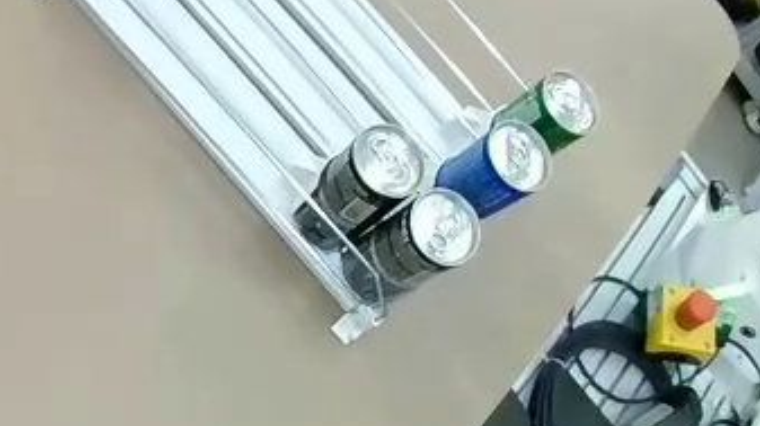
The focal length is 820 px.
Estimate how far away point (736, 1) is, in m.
2.11
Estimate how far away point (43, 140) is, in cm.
57.0
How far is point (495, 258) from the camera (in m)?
0.67
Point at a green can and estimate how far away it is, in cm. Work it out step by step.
Position in the image: (555, 107)
Edges: (530, 86), (572, 140)
Span in pixels = √((572 - 530)² + (140 - 86)²) = 68 px
Physical span ≈ 4.9 cm
Distance from the camera = focal length × physical span / span in pixels = 820 × 4.9 / 68 = 59.1 cm
